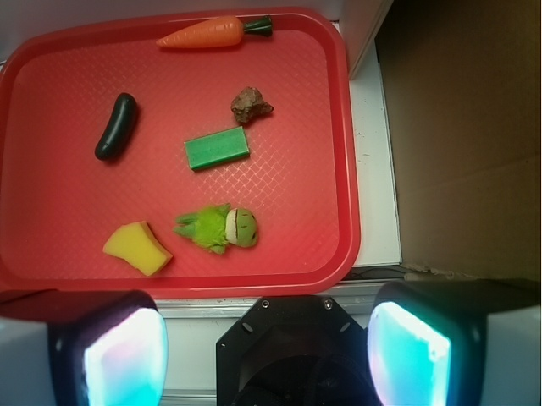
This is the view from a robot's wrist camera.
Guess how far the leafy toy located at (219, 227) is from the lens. 260 mm.
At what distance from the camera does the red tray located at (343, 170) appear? 285 mm.
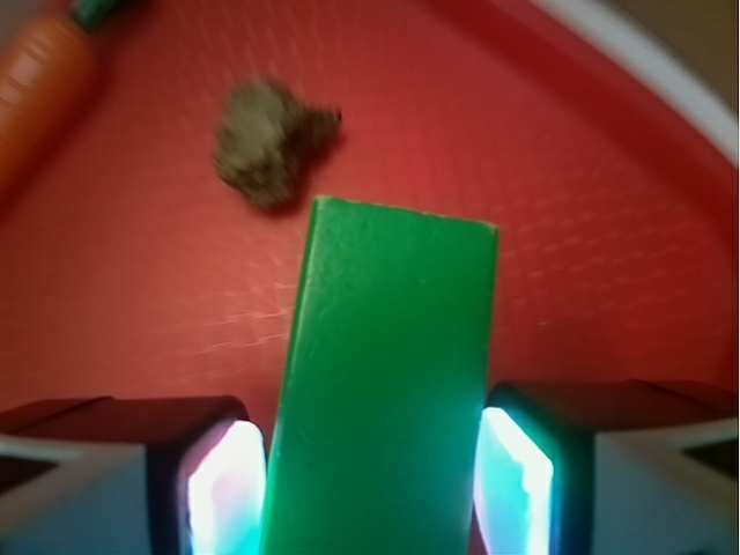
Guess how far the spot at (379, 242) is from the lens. 75 mm.
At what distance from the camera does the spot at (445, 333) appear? 74 mm.
